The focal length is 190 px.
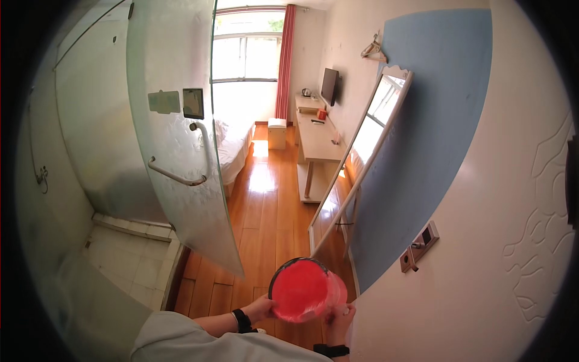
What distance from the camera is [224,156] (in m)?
1.789

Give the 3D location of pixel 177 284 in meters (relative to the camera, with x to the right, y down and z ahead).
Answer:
(-0.920, 0.781, 1.047)

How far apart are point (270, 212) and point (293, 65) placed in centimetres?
256.7

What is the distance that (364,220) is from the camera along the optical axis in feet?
4.258

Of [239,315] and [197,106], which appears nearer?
[239,315]

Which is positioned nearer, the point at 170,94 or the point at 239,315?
the point at 239,315

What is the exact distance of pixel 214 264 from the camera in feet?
4.175

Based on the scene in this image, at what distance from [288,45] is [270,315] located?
11.126ft

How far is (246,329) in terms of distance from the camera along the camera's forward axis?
387 mm

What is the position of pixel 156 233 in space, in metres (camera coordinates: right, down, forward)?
(-1.289, 0.466, 1.288)

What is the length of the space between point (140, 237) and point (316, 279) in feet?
5.845

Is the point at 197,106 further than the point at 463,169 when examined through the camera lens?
Yes

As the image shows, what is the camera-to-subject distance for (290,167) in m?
2.522

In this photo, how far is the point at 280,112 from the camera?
3148 mm

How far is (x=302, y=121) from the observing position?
234.2 centimetres

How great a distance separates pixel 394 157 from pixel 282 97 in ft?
8.635

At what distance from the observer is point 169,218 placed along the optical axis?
44.02 inches

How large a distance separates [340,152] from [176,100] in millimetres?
1575

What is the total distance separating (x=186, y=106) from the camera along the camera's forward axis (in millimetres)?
528

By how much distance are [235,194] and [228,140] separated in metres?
0.634

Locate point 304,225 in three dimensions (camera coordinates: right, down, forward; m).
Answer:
(0.064, 0.403, 1.730)
